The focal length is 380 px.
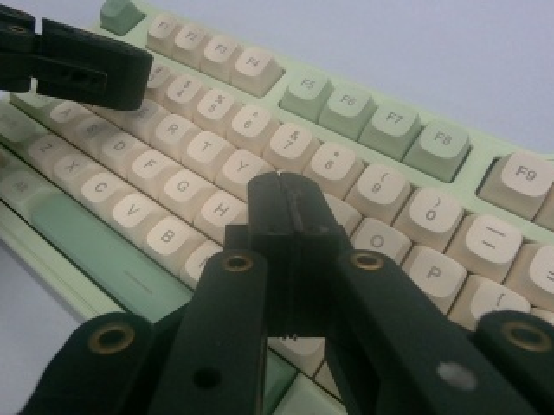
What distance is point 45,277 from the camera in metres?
0.135

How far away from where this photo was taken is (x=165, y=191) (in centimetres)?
14.0

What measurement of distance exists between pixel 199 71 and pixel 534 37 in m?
0.188

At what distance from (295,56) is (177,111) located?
0.095 m

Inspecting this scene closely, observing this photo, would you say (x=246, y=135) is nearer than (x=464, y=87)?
Yes

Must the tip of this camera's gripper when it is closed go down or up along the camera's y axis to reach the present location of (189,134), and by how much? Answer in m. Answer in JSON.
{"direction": "up", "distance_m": 0.039}

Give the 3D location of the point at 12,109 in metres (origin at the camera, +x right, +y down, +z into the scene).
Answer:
(-0.126, -0.047, 0.170)

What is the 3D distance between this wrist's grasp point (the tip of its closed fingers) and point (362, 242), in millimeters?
29

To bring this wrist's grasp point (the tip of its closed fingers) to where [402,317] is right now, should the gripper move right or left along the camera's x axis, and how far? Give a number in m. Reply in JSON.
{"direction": "right", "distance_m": 0.018}

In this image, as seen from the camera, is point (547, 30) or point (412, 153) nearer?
point (412, 153)

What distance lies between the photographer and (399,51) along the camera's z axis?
22.2 cm

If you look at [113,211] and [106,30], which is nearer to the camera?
[113,211]

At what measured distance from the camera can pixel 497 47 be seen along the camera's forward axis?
21.8cm

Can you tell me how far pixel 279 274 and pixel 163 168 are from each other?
0.086 m

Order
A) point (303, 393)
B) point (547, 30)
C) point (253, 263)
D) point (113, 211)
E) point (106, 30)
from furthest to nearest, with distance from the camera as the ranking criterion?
1. point (547, 30)
2. point (106, 30)
3. point (113, 211)
4. point (303, 393)
5. point (253, 263)

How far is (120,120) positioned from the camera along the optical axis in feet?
0.536

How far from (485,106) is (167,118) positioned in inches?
6.20

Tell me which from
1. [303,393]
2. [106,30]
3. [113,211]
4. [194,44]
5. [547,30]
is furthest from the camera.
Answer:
[547,30]

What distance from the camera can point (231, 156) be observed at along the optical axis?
14.9cm

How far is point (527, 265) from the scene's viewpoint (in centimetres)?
11.6

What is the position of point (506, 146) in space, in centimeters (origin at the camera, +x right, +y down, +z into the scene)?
(8.5, -2.3, 14.6)

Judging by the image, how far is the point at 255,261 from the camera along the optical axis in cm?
7.3

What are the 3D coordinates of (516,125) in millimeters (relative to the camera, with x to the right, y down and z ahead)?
(115, -40, 189)

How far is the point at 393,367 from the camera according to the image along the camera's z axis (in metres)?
0.052

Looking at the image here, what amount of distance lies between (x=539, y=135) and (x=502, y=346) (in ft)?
0.545

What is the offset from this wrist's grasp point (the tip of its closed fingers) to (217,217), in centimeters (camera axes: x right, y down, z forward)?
(-2.3, -0.5, 2.1)

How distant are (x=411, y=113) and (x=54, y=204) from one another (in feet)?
0.464
